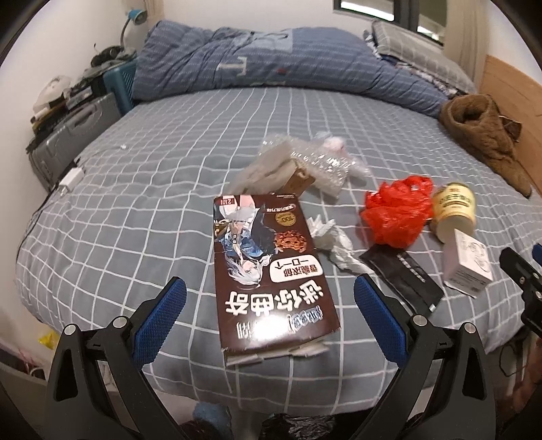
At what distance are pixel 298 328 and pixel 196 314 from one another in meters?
0.104

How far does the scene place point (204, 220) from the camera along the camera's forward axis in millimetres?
256

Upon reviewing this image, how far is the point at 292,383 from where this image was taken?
147 mm

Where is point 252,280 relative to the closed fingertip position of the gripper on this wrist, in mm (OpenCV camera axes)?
(-13, 10, 26)

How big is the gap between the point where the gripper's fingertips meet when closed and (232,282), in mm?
39

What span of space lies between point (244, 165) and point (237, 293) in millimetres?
241

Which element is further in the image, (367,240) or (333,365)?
(367,240)

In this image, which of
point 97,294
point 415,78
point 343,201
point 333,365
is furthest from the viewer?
point 415,78

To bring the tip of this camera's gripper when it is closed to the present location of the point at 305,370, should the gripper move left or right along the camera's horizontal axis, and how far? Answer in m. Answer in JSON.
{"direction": "right", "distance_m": 0.033}

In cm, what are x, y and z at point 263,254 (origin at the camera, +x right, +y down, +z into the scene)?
(-0.5, 2.6, 17.1)

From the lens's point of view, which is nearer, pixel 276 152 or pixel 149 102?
pixel 276 152

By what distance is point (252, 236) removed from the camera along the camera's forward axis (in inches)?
7.15

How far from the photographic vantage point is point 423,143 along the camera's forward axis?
17.82 inches

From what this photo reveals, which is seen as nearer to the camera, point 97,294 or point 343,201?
point 97,294

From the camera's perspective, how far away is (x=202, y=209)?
270mm

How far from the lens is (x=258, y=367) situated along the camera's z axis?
0.504 feet

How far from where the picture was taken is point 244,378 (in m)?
0.149

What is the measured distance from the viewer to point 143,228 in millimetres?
248

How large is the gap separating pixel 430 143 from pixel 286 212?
592 millimetres

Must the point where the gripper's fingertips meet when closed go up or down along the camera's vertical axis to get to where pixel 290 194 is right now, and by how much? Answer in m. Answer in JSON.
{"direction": "up", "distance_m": 0.065}

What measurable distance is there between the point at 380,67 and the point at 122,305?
1.047 meters

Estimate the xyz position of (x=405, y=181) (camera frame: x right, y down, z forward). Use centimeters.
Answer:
(18.7, -5.6, 23.9)

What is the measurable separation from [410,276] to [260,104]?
0.620 meters

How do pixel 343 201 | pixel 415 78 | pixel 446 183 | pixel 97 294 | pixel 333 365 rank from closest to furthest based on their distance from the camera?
pixel 333 365 < pixel 97 294 < pixel 343 201 < pixel 446 183 < pixel 415 78

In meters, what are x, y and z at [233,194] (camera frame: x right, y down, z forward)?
(-0.038, -0.030, 0.218)

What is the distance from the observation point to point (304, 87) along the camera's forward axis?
2.406 ft
